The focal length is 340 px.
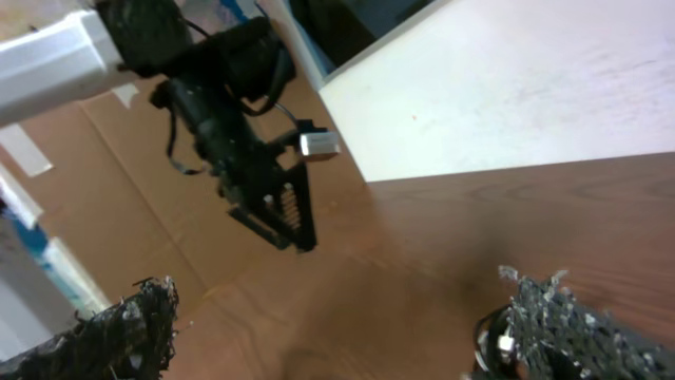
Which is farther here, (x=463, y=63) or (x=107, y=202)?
(x=107, y=202)

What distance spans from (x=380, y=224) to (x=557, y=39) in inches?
18.86

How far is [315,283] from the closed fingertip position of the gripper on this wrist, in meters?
0.617

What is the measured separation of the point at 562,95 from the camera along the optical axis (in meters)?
0.569

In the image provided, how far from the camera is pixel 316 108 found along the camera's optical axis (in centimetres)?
112.1

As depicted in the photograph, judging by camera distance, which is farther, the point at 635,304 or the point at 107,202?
the point at 107,202

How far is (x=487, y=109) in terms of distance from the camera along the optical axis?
2.270 ft

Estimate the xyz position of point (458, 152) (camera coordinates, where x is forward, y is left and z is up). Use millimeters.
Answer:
(809, -293, 85)

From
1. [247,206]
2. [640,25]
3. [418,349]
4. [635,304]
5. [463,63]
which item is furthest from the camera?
[463,63]

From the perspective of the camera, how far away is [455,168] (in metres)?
0.844

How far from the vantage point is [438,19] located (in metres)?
0.674

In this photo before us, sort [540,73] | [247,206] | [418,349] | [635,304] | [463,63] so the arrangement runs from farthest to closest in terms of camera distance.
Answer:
[463,63] > [540,73] > [418,349] > [635,304] > [247,206]

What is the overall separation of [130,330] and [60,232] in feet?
3.109

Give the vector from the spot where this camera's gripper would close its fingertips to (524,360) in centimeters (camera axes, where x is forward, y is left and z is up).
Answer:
(-0.7, -4.9, -1.0)

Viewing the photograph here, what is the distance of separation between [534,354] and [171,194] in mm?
962

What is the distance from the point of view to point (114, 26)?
0.282 metres

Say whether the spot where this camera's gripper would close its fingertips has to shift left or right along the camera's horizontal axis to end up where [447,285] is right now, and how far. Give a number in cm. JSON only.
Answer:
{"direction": "right", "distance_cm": 16.0}

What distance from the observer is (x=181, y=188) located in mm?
927

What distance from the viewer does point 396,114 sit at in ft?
2.976

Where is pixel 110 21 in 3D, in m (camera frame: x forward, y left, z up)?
(0.282, 0.186, 0.139)

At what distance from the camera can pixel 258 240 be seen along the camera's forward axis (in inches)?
40.18

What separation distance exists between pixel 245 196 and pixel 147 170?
0.740 meters

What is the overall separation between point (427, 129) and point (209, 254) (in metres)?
0.677

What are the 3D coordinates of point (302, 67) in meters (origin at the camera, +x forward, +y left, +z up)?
(1.102, 0.104, 0.391)

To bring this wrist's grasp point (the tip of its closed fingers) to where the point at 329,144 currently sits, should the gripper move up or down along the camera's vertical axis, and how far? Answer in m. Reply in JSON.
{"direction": "up", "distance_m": 0.081}
